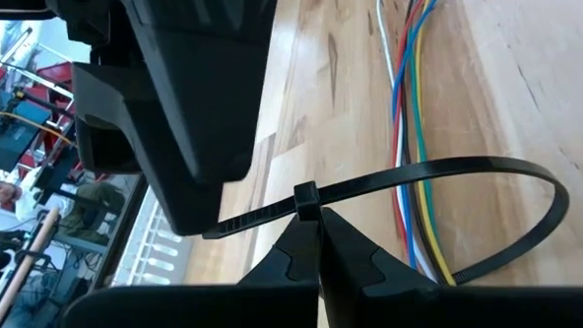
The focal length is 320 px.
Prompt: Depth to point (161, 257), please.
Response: It's about 0.297 m away.

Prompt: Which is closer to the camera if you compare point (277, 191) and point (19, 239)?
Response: The nearer one is point (277, 191).

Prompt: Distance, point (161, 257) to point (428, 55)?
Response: It's about 0.277 m.

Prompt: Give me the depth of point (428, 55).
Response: That's 0.198 m.

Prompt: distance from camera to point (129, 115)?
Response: 0.099 m, roughly.

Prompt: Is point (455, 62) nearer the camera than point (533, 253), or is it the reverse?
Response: Point (533, 253) is the nearer one.

